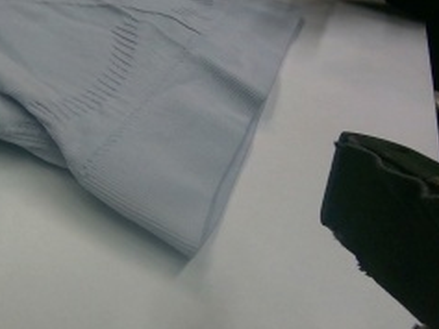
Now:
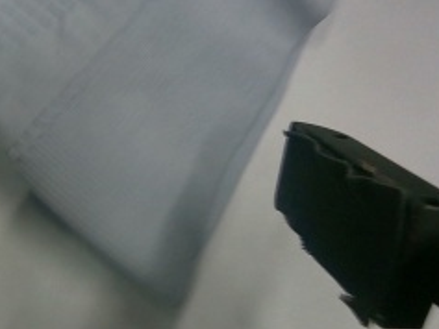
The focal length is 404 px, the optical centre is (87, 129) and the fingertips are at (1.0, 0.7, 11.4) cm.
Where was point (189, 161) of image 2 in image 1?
[192, 179]
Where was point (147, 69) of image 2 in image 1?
[156, 129]
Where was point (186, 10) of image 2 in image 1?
[174, 99]
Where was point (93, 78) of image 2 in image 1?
[125, 132]
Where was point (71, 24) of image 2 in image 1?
[107, 107]
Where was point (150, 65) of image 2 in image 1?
[158, 127]
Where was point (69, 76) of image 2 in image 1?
[110, 131]
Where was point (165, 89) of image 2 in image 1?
[169, 140]
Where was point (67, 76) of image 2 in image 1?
[109, 131]
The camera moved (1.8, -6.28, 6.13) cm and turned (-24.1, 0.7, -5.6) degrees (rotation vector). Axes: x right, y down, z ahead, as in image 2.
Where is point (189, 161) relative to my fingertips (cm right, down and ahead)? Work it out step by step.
In image 1: (192, 179)
Lens distortion: small
With the camera's turn undone = (192, 179) rotated by (24.1, -0.7, 5.6) degrees = (193, 16)
Shift in y = 16 - 161 = -145 px
Pixels from centre = 16 - 129 = -113 px
Depth = (focal length * move down - pixels from centre * move ahead) / shift = (404 * (-6.28) - (-113) * 6.13) / (-145) = (-2537.12 - (-692.69)) / (-145) = -1844.43 / (-145) = 12.7 cm
Right of the camera = (x - centre x) * depth / focal length = (189 - 87) * 12.7 / 404 = 3.2 cm
Down from the camera = (y - centre y) * depth / focal length = (161 - 129) * 12.7 / 404 = 1.0 cm
From the fingertips = (right, down, depth) - fingertips = (3.2, 1.0, 12.7) - (1.0, 0.7, 11.4) = (2.2, 0.3, 1.3) cm
Between the fingers? maybe
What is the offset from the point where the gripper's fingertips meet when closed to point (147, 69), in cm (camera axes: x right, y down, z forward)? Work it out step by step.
In image 1: (156, 129)
Lens distortion: small
With the camera's turn undone = (156, 129) rotated by (24.1, -0.7, 5.6) degrees = (165, -44)
Shift in y = -44 - 69 = -113 px
Pixels from centre = -44 - 129 = -173 px
Depth = (focal length * move down - pixels from centre * move ahead) / shift = (404 * (-6.28) - (-173) * 6.13) / (-113) = (-2537.12 - (-1060.49)) / (-113) = -1476.63 / (-113) = 13.1 cm
Right of the camera = (x - centre x) * depth / focal length = (147 - 87) * 13.1 / 404 = 1.9 cm
Down from the camera = (y - centre y) * depth / focal length = (69 - 129) * 13.1 / 404 = -1.9 cm
From the fingertips = (right, down, depth) - fingertips = (1.9, -1.9, 13.1) - (1.0, 0.7, 11.4) = (0.9, -2.6, 1.7) cm
Between the fingers? no
